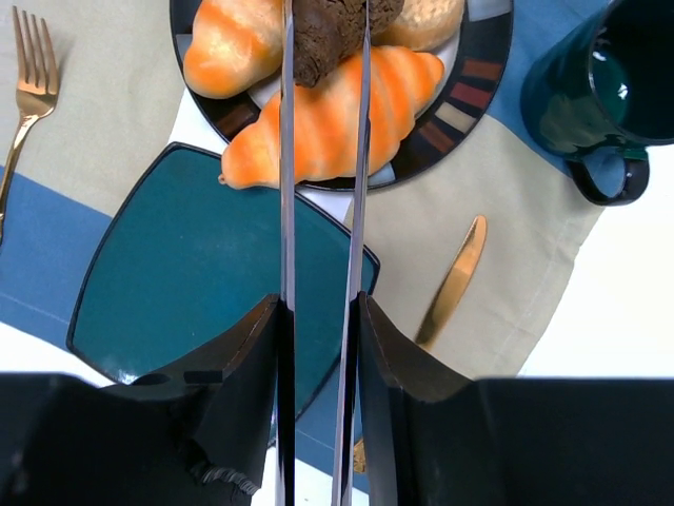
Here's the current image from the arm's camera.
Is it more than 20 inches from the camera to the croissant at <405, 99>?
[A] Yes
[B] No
B

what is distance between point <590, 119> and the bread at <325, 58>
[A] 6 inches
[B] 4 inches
A

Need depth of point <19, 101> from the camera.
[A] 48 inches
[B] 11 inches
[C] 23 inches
B

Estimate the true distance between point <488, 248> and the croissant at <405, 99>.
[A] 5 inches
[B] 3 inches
A

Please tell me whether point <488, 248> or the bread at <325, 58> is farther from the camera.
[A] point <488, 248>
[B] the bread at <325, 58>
A

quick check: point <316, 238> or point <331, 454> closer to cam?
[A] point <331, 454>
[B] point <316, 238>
B

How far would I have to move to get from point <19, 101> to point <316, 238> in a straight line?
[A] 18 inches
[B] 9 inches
B

